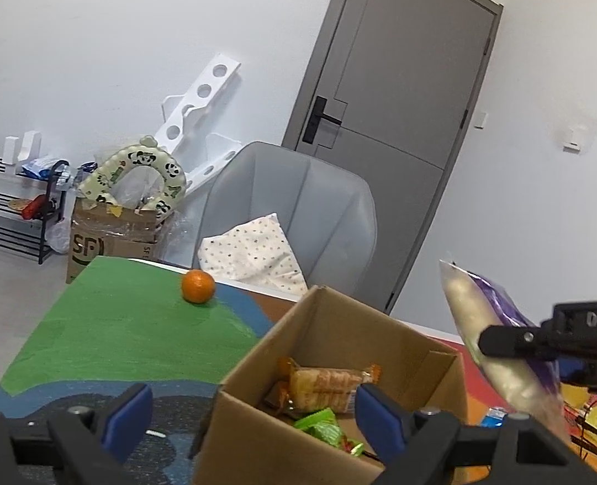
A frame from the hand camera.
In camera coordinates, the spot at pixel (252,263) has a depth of 107.3 cm.
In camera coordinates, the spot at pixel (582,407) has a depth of 59.2 cm.
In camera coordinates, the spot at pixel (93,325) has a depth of 37.8 cm.
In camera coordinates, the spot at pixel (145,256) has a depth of 173.7 cm.
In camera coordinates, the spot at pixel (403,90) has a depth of 195.9 cm.
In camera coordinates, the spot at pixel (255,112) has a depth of 191.1 cm.
